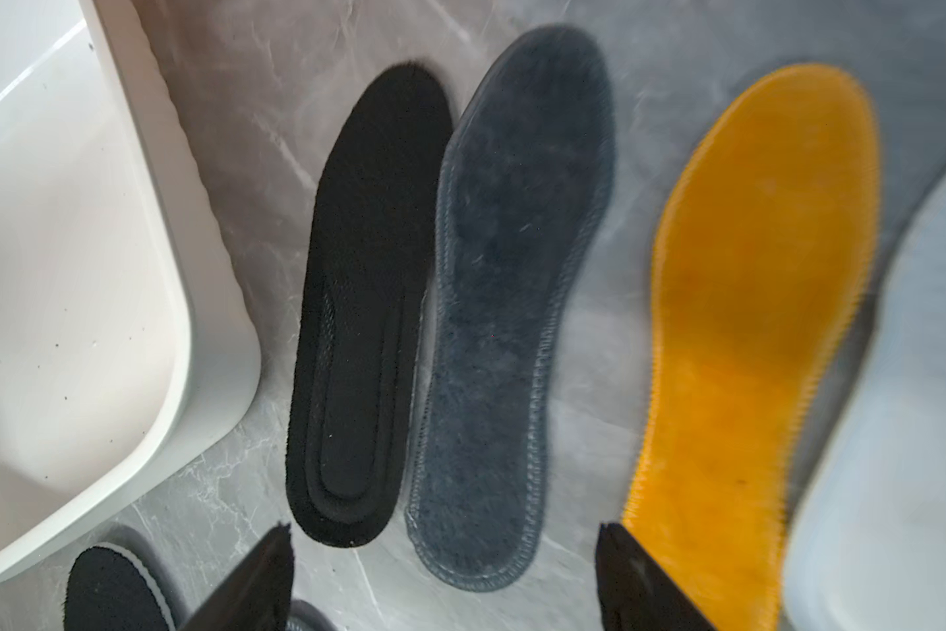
Operator: Report the longest visible dimension of the black foot-shaped insole near (369, 264). (Unit: inches) Reply in plain English.
Robot: The physical length of the black foot-shaped insole near (369, 264) comes to roughly 9.7 inches.
